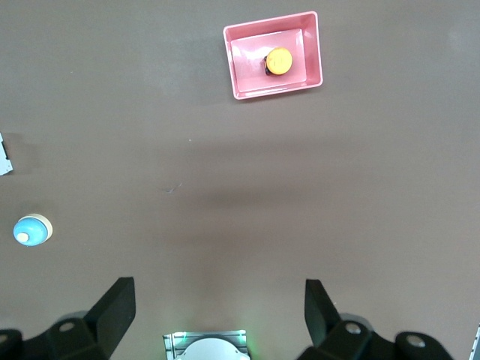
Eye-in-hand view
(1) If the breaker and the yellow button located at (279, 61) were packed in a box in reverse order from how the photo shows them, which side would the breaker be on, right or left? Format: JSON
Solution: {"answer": "right"}
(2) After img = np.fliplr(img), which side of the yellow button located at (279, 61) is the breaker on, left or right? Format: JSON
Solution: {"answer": "right"}
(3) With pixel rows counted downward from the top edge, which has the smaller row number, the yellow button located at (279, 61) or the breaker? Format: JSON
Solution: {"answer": "the yellow button"}
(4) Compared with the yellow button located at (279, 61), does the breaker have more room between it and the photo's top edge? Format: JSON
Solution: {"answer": "yes"}
